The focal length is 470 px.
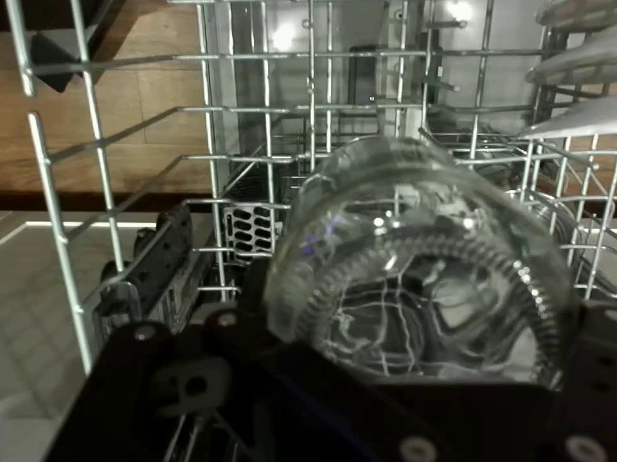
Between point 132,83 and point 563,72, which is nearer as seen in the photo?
point 563,72

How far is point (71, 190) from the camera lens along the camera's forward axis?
1069 millimetres

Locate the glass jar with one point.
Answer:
[405,206]

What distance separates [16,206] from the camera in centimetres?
107.7

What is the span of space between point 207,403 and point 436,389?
0.160 feet

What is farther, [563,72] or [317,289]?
[563,72]

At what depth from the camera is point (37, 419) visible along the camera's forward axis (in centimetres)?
45.2

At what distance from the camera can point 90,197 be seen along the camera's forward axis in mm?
1069

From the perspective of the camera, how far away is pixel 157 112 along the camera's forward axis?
3.257ft

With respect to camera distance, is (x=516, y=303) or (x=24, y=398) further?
(x=24, y=398)

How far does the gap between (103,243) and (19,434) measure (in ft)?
1.423

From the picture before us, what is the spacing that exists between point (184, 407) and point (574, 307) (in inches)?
3.81

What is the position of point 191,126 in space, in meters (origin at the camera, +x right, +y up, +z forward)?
(-0.249, 0.224, 1.004)

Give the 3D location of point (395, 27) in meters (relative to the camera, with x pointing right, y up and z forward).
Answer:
(0.071, 0.166, 0.385)

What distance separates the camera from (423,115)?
1.319 ft

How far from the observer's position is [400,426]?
74 mm

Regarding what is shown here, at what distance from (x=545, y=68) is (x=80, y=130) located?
38.04 inches

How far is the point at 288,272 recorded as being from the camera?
120 millimetres
